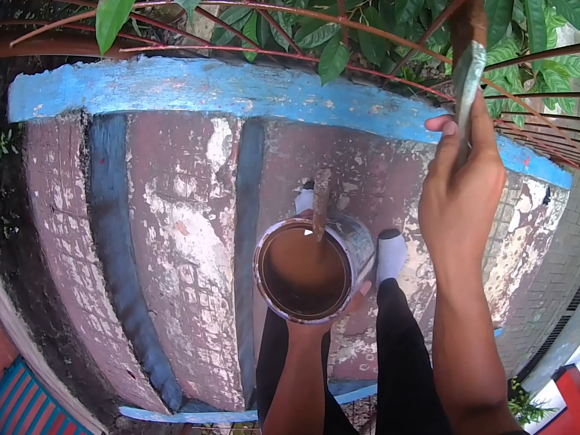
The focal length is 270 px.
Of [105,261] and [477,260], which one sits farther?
[105,261]

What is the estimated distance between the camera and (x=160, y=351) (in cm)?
94.0

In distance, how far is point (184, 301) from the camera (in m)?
0.80

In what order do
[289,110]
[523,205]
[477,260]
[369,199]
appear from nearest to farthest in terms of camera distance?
[477,260], [289,110], [369,199], [523,205]

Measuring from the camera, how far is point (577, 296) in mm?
1506

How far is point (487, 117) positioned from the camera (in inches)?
6.50

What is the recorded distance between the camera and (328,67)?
0.39m

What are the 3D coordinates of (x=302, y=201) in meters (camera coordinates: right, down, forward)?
(0.037, -0.045, 0.773)

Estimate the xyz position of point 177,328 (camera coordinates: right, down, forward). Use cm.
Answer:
(-44.2, 41.0, 87.7)

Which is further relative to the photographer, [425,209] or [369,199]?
[369,199]

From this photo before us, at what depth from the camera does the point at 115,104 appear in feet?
1.59

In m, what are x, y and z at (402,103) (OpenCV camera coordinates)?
(0.304, -0.321, 0.641)

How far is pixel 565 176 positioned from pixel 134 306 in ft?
8.10

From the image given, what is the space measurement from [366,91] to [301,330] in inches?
23.02

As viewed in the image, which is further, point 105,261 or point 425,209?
point 105,261

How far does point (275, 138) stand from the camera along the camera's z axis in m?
0.76

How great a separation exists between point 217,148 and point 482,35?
1.849ft

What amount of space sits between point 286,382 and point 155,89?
0.63 meters

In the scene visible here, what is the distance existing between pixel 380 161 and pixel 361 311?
0.71m

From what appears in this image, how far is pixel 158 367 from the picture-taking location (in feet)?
2.97

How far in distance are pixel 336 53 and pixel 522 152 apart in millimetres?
1077

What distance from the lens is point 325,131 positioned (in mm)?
734

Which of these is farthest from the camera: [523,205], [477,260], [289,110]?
[523,205]
